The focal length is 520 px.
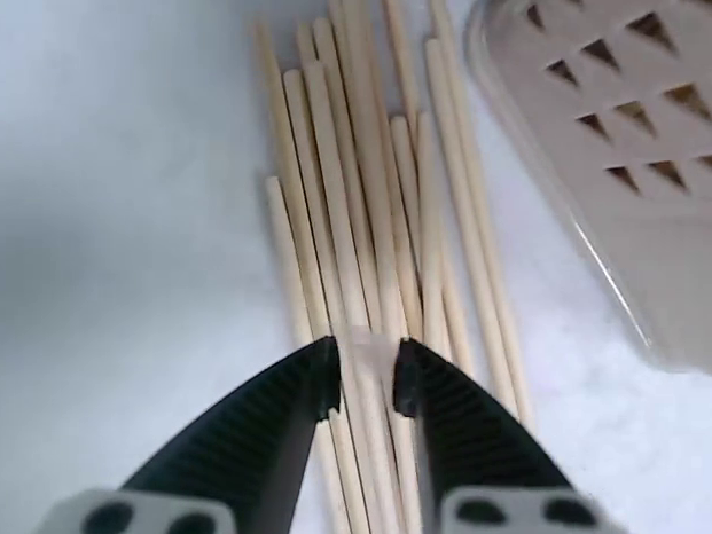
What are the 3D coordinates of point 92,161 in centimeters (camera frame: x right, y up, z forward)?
(-7.2, 2.9, 14.3)

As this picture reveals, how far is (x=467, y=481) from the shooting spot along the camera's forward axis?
0.274ft

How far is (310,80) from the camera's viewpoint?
0.15 meters

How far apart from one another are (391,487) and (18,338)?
0.12 meters

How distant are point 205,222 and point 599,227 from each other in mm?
117

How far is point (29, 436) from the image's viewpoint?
0.484 ft

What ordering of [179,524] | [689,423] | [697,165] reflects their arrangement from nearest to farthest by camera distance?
[179,524] → [697,165] → [689,423]

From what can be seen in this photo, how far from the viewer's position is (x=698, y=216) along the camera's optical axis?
0.12m

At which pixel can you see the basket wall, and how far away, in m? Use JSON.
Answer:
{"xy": [607, 144], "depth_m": 0.127}

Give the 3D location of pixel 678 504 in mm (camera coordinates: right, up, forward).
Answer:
(115, -85, 182)

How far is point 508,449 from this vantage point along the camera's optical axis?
9.2 centimetres

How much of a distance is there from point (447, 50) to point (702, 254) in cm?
8.8

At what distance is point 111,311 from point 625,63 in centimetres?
14.1

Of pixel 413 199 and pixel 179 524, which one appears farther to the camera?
pixel 413 199

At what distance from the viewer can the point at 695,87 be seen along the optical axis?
0.307 feet

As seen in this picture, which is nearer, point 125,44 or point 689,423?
point 125,44

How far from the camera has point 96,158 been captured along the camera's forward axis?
0.14 meters

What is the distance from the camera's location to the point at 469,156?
6.20 inches
